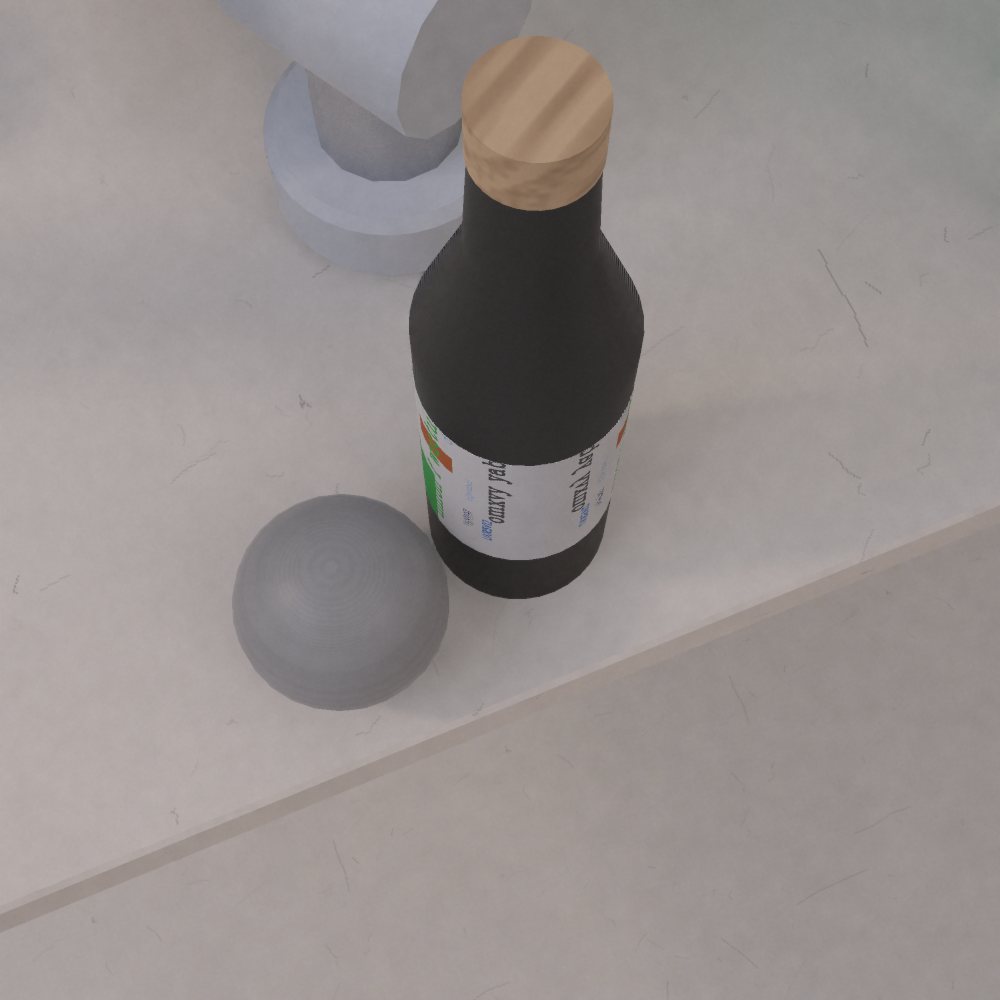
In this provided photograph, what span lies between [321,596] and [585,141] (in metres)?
0.183

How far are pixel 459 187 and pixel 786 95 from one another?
0.144 metres

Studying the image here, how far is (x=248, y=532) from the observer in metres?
0.508

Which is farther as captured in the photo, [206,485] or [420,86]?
[206,485]

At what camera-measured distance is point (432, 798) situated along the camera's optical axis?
123.9cm

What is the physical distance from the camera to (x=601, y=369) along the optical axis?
36.5 centimetres

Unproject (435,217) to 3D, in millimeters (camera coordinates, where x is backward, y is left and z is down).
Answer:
(-515, 22, -97)

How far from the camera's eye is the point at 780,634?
4.241ft

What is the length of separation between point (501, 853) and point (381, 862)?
0.320 ft

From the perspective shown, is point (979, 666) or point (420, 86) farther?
point (979, 666)

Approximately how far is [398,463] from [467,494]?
98mm

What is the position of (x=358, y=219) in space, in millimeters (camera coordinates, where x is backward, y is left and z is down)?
(-514, 48, -96)

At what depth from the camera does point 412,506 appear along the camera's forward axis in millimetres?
512

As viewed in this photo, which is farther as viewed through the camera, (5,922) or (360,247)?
(360,247)

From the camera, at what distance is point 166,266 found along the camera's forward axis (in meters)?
0.546

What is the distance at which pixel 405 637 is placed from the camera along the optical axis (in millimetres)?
440

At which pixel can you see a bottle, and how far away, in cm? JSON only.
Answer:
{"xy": [526, 329], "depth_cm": 34.7}

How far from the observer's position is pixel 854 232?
553 millimetres
